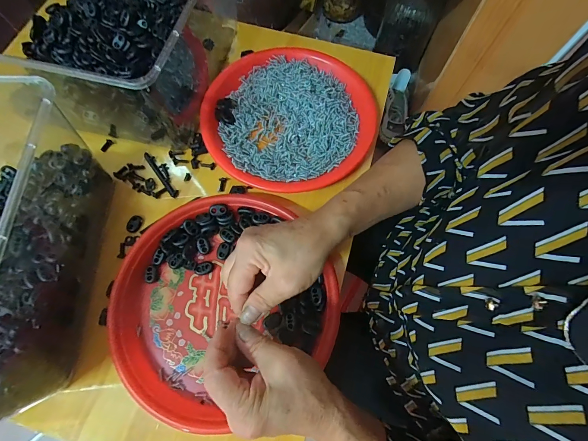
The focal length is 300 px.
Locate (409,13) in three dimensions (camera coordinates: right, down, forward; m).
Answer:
(0.353, -0.637, 0.919)

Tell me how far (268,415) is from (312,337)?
0.119 metres

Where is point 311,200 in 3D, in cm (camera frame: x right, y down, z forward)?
(2.3, -2.5, 38.0)

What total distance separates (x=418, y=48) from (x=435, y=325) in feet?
3.544

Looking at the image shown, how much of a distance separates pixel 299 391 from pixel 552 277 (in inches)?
7.00

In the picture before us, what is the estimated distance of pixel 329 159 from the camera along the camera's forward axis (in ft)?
1.273

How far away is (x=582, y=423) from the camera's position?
15.0 cm

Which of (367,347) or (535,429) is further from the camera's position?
(367,347)

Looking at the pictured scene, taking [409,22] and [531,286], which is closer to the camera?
[531,286]

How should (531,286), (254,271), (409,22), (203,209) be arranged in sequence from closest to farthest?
(531,286) < (254,271) < (203,209) < (409,22)

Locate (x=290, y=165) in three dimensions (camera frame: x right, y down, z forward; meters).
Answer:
(-0.005, -0.072, 0.390)

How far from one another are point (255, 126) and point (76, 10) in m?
0.287

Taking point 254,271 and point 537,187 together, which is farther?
point 254,271

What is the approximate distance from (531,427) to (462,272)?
0.096 m

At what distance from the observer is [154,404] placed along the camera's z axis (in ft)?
0.932

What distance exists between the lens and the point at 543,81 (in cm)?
23.2

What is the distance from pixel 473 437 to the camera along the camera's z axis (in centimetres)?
19.2

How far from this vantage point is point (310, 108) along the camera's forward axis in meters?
0.399

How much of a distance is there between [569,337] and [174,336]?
332 millimetres

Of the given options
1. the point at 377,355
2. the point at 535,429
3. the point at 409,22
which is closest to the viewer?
the point at 535,429

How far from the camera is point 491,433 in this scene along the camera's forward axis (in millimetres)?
182

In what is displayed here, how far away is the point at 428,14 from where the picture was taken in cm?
91.5

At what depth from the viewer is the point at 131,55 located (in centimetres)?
38.9
